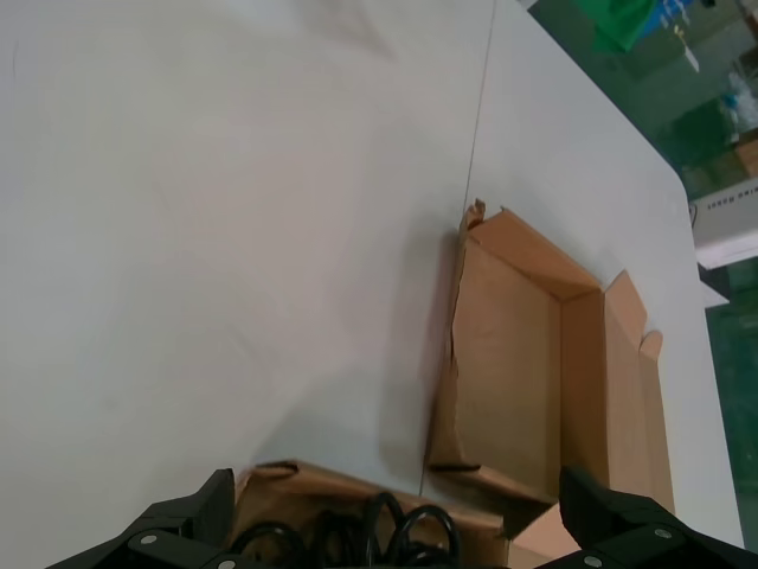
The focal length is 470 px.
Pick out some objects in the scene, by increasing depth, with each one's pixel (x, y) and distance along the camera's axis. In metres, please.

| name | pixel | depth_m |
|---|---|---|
| brown cardboard box | [291, 492] | 0.296 |
| brown cardboard box | [545, 368] | 0.487 |
| white box | [724, 222] | 1.927 |

